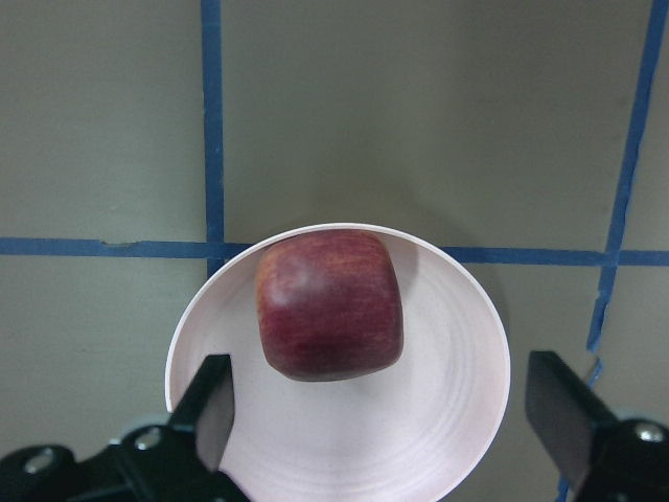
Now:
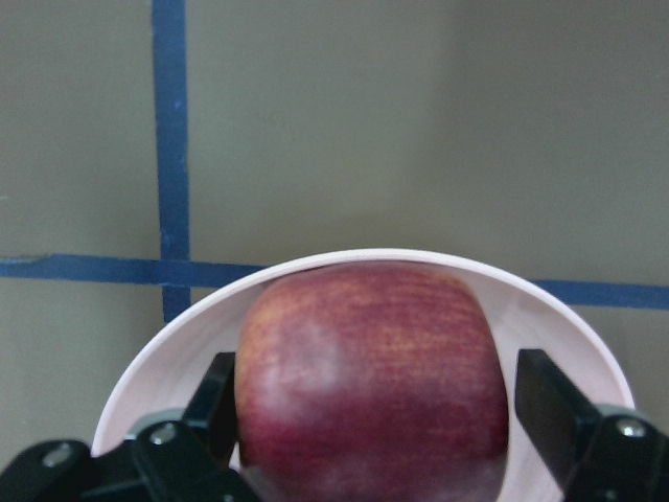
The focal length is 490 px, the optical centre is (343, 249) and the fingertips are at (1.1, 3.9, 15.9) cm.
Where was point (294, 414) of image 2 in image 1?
[286, 298]
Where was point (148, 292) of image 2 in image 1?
[198, 263]
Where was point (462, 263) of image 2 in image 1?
[378, 228]
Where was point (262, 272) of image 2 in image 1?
[266, 240]
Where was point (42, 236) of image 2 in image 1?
[135, 230]
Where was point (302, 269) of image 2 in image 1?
[287, 237]
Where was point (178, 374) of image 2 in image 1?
[217, 315]
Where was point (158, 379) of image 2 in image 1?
[205, 315]
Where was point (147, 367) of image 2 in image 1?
[201, 304]
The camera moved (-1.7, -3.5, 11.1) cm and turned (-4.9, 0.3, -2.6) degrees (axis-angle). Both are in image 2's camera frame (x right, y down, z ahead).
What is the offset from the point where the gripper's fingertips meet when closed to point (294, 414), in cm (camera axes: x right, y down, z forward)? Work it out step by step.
In image 1: (286, 298)
Lens distortion: small
Without the rotation = (286, 298) rotated by (4.9, -0.3, 2.6) degrees = (282, 253)
Disparity in y = 253 - 414 = -161 px
Pixels from centre = 253 - 249 = 4 px
Depth = (focal length * move down - pixels from centre * move ahead) / disparity = (490 * (-3.5) - 4 * 11.1) / (-161) = (-1715 - 44.4) / (-161) = -1759.4 / (-161) = 10.9 cm
Right of the camera = (x - centre x) * depth / focal length = (294 - 343) * 10.9 / 490 = -1.1 cm
Down from the camera = (y - centre y) * depth / focal length = (414 - 249) * 10.9 / 490 = 3.7 cm
From the fingertips = (right, down, depth) - fingertips = (-1.1, 3.7, 10.9) - (1.1, 3.9, 15.9) = (-2.2, -0.2, -5.0) cm
Would closing now pinch that exact spot? maybe
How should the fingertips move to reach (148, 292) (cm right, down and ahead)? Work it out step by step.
In image 1: (198, 263)
Lens distortion: small
Without the rotation = (198, 263) rotated by (4.9, -0.3, 2.6) degrees = (195, 214)
Disparity in y = 214 - 292 = -78 px
Pixels from centre = 214 - 249 = -35 px
Depth = (focal length * move down - pixels from centre * move ahead) / disparity = (490 * (-3.5) - (-35) * 11.1) / (-78) = (-1715 - (-388.5)) / (-78) = -1326.5 / (-78) = 17.0 cm
Right of the camera = (x - centre x) * depth / focal length = (148 - 343) * 17.0 / 490 = -6.8 cm
Down from the camera = (y - centre y) * depth / focal length = (292 - 249) * 17.0 / 490 = 1.5 cm
From the fingertips = (right, down, depth) - fingertips = (-6.8, 1.5, 17.0) - (1.1, 3.9, 15.9) = (-7.9, -2.4, 1.1) cm
Would closing now pinch that exact spot? no
